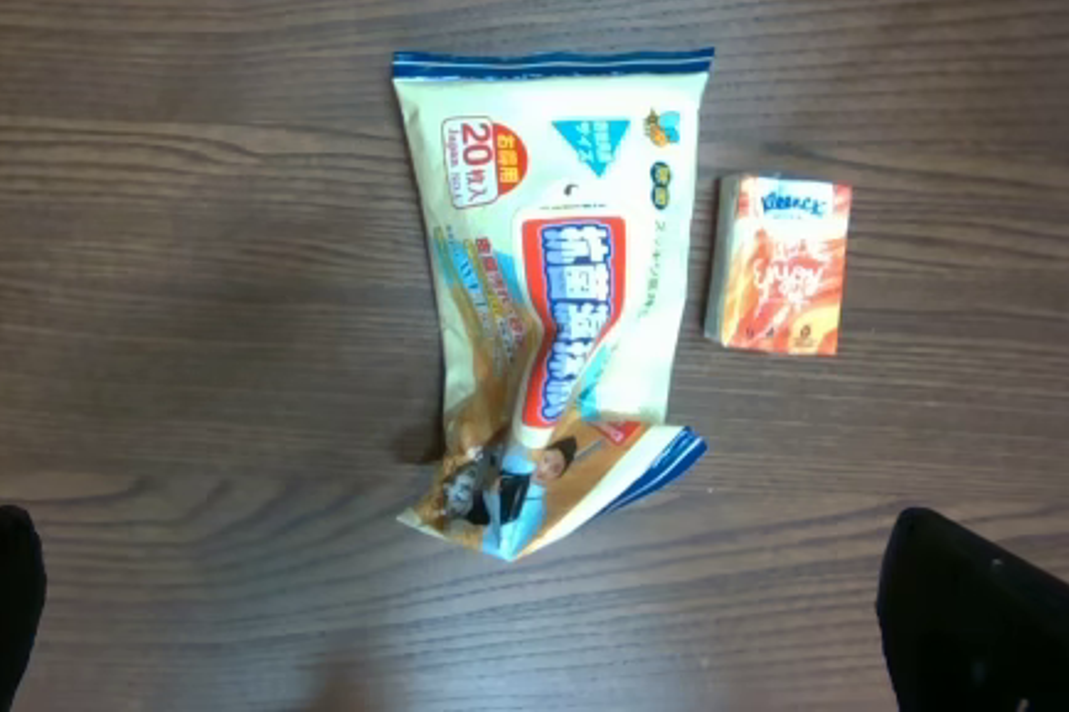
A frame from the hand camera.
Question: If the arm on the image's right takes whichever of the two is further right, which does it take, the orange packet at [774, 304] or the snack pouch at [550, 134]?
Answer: the orange packet

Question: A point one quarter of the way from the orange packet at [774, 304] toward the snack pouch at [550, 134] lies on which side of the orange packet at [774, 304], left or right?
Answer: left

